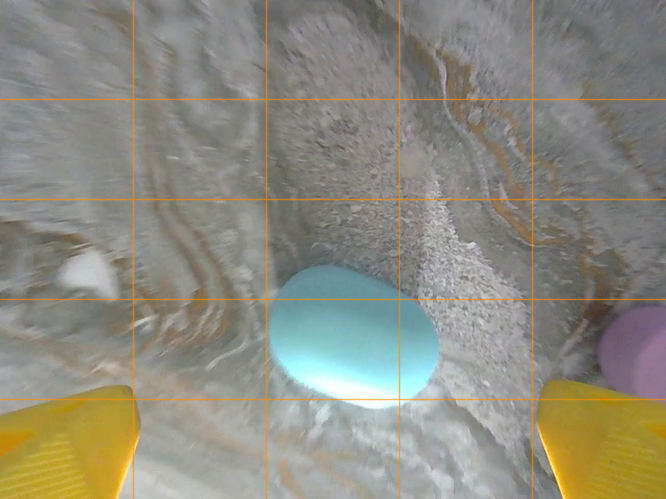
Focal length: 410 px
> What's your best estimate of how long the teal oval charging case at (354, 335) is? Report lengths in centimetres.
It's 6.0 centimetres long.
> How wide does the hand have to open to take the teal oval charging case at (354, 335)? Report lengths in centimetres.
It measures about 4.3 centimetres.
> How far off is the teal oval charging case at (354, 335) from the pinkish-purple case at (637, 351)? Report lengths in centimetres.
That's roughly 10.3 centimetres.
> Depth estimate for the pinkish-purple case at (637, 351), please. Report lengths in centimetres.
Maybe 14.4 centimetres.
